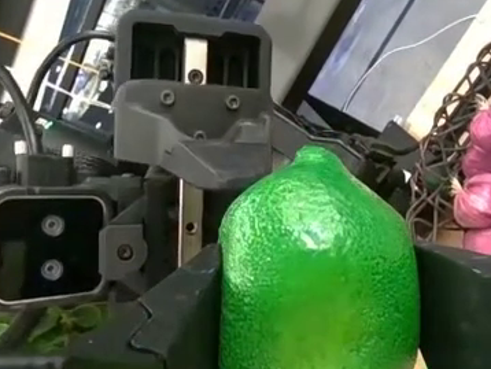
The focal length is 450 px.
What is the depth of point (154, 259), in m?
0.173
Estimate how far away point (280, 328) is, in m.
0.086
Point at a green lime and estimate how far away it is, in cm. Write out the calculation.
Location: (318, 301)
Opposite edges: (222, 285), (419, 293)
Apparent size = √((419 − 222)² + (293 − 285)²) = 197 px
True size ≈ 4.1 cm
Distance = focal length × true size / apparent size = 450 × 4.1 / 197 = 9.4 cm
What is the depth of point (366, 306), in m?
0.087
